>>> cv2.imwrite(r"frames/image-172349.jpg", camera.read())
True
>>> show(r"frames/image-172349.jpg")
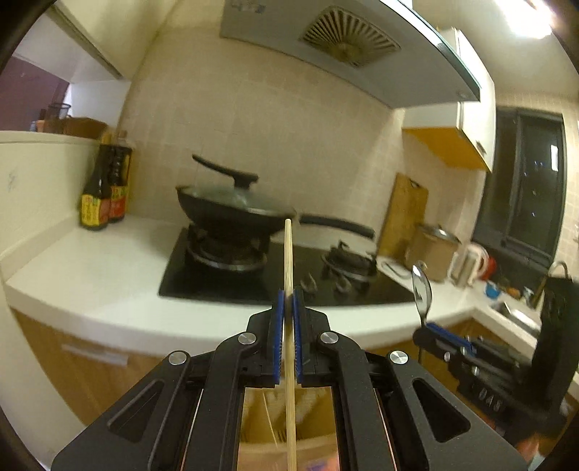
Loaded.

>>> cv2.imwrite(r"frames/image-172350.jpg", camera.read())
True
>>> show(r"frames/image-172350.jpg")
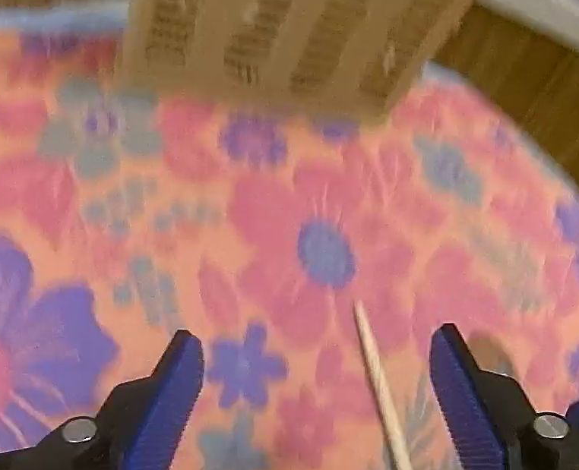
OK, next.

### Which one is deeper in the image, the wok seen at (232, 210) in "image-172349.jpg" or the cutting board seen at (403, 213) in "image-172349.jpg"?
the cutting board

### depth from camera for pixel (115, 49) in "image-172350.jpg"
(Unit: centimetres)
26.5 centimetres

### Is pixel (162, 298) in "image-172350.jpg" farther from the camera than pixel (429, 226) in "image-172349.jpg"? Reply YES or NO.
NO

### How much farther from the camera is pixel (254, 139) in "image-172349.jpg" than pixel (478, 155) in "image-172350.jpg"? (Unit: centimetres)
43.3 centimetres

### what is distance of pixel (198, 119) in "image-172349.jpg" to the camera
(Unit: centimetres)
67.0 centimetres

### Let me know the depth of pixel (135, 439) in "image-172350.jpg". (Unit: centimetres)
7.6 centimetres

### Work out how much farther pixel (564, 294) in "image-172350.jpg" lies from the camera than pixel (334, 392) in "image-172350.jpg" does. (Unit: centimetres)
8.8 centimetres

